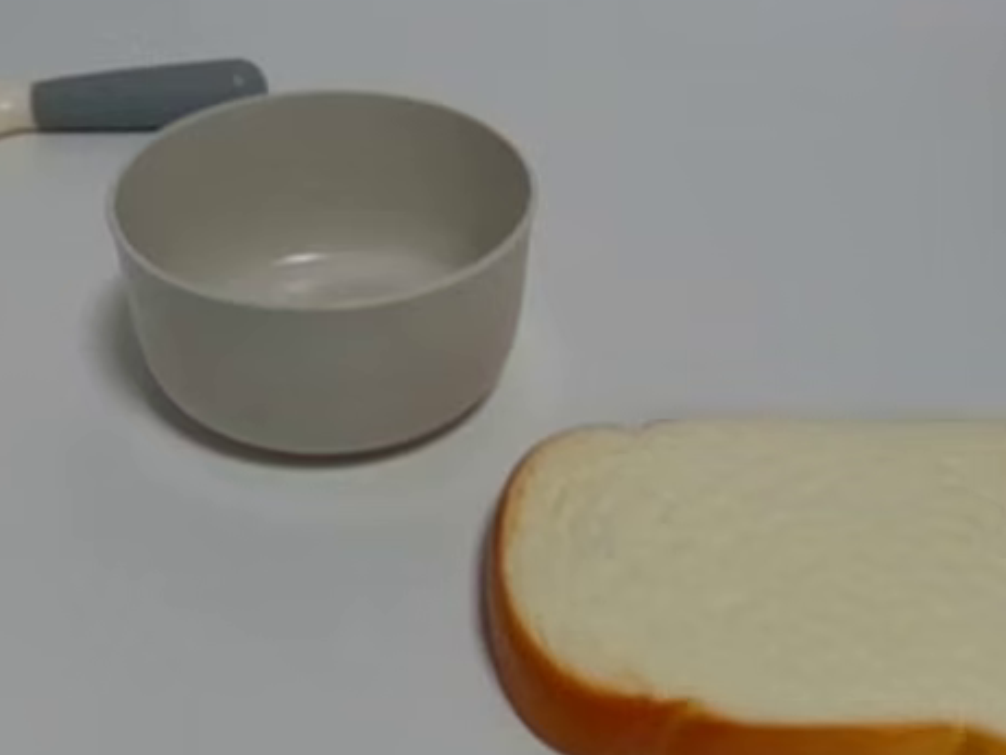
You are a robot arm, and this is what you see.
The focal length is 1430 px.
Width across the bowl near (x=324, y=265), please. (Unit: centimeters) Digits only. 10.2
